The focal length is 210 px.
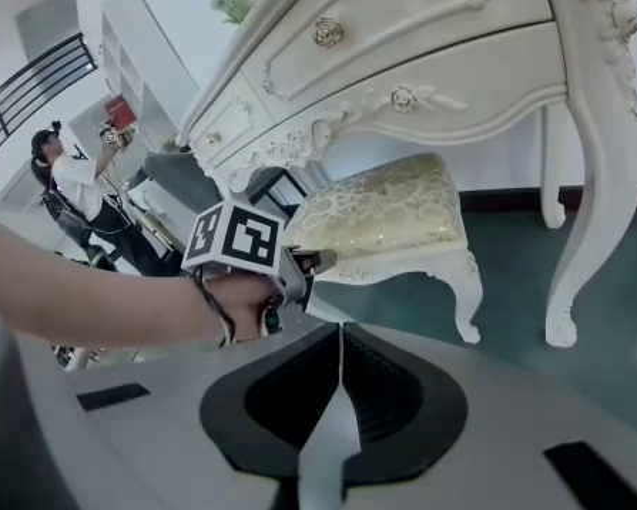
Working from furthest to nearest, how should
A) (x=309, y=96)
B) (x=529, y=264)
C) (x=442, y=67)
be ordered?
(x=529, y=264) > (x=309, y=96) > (x=442, y=67)

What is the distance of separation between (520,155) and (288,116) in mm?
659

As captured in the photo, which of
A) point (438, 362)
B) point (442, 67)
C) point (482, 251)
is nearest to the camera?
point (438, 362)

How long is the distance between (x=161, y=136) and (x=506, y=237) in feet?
7.26

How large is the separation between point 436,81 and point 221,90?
0.39 m

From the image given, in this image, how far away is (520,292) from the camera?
448 millimetres

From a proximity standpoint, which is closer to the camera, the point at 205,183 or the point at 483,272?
the point at 483,272

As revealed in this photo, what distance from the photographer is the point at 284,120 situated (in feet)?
1.04

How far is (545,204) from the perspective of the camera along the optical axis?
1.305 feet

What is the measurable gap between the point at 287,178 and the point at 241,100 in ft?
2.43

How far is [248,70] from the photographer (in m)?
0.26

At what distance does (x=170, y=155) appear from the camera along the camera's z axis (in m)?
0.66

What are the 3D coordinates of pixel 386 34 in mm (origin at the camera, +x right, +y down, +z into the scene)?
(55, -192, 123)

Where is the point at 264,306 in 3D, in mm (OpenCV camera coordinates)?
(-61, 59, 245)

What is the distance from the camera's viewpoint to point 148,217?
1810 millimetres

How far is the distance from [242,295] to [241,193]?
23.19 inches

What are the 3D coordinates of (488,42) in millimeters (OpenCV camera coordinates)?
(129, -162, 85)

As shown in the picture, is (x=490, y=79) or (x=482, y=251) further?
(x=482, y=251)

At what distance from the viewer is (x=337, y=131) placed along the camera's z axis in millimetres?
265

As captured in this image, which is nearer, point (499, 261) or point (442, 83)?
point (442, 83)

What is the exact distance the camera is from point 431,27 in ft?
0.32

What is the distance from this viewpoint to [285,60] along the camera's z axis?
21.3 centimetres

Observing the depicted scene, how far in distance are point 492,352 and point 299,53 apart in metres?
0.72
